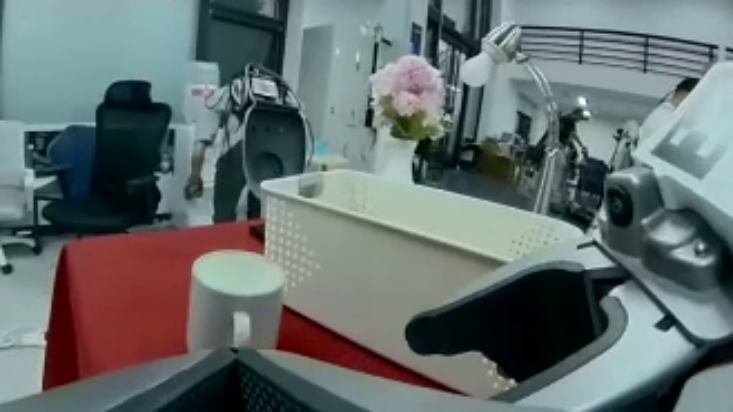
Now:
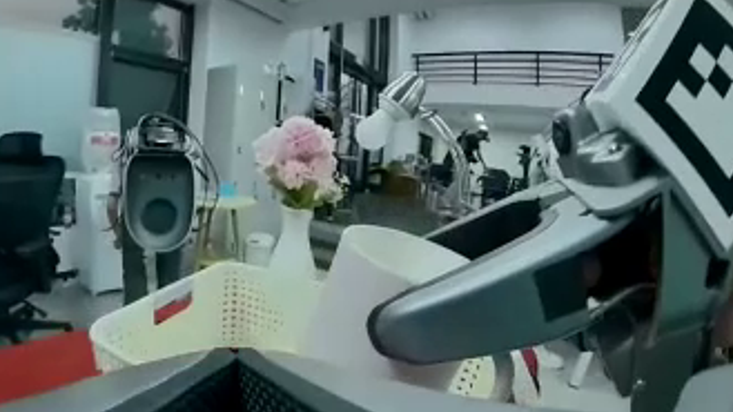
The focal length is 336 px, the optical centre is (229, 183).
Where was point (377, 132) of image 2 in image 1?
[480, 72]
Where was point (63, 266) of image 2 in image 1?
[161, 207]
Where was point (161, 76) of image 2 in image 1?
[257, 34]
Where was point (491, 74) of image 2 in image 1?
[597, 54]
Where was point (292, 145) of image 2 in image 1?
[406, 78]
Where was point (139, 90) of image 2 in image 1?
[236, 47]
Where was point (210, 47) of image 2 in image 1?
[306, 7]
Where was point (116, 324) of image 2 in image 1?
[276, 188]
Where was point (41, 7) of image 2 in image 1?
out of view
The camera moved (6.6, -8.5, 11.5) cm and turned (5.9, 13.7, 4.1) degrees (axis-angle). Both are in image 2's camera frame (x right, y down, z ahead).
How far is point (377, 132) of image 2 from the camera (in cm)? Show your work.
Same point in image 1: (480, 72)
Lens distortion: too large to triangulate
Depth by eye ≈ 45.9 cm
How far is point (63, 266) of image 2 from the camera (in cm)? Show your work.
Same point in image 1: (161, 207)
Lens distortion: too large to triangulate
Depth by eye ≈ 237.2 cm
